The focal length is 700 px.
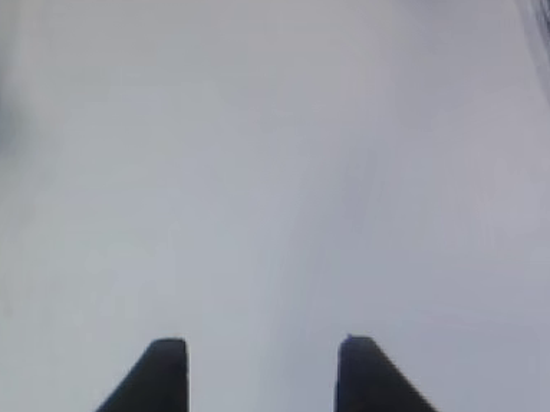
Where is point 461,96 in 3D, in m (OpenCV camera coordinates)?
(0.081, -0.047, 0.310)

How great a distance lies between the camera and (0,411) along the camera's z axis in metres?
0.31

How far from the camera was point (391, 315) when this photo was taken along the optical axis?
32.4cm

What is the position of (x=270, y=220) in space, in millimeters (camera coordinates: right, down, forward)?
(-2, 6, 309)

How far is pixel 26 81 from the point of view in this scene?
0.939 feet

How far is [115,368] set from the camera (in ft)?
1.02

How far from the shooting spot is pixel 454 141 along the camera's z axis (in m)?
0.31

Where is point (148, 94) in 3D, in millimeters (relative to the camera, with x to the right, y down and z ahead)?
(-53, -47, 293)

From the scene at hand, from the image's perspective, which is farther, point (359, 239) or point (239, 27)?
point (359, 239)

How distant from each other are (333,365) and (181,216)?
0.10 m

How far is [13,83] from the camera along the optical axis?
0.938ft

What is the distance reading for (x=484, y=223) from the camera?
1.056 feet

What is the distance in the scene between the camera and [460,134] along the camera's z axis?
31.3cm

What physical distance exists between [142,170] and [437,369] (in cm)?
16.3

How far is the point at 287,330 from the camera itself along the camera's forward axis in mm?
319

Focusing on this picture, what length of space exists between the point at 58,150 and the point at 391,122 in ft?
0.47

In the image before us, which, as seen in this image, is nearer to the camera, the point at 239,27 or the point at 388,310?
the point at 239,27

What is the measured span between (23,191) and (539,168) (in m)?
0.22

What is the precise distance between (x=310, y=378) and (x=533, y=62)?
170 millimetres

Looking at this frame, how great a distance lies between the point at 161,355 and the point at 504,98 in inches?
9.59

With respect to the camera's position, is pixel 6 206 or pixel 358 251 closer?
pixel 6 206
